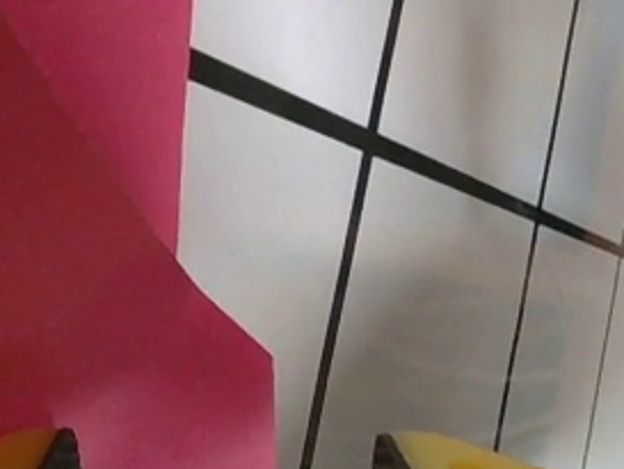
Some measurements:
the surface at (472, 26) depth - 18.7 centimetres
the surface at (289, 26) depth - 13.0 centimetres
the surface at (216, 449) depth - 11.0 centimetres
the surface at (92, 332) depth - 9.4 centimetres
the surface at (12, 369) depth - 8.8 centimetres
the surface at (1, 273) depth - 8.4 centimetres
